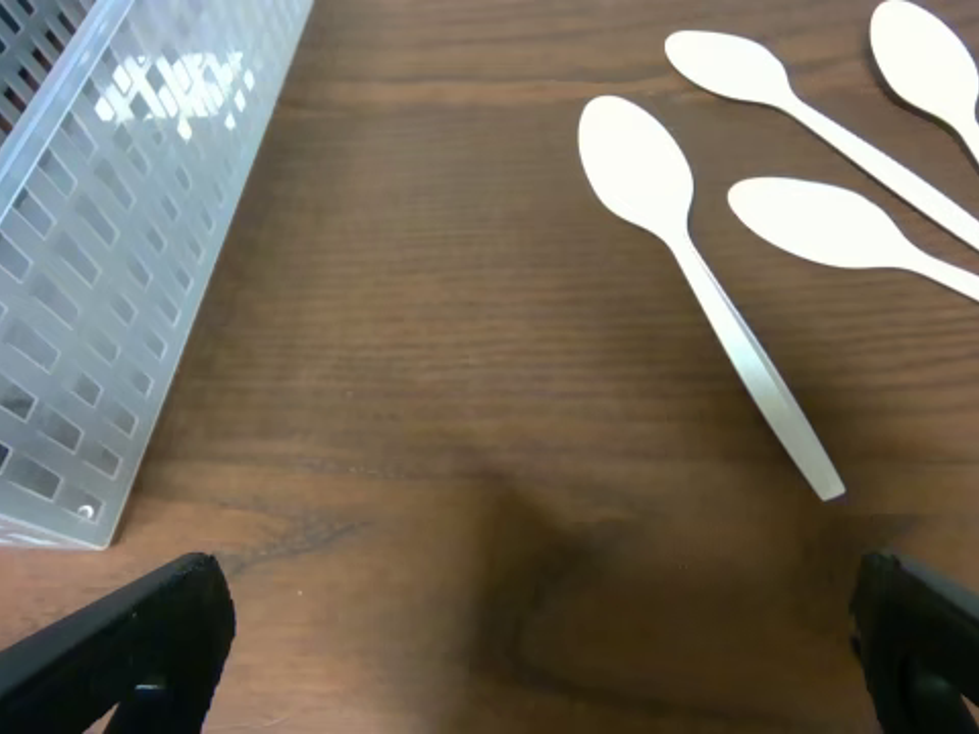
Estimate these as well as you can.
Q1. For the next grasp on the white basket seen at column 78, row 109, shift left or shift right?
A1. left

Q2. In the picture from the camera on the wrist, what's the up/down difference between the white basket and the gripper's direction line?
A2. up: 2.4 in

Q3. Is the gripper going to be short of the white basket even after moving 3 in in the direction it points?
A3. yep

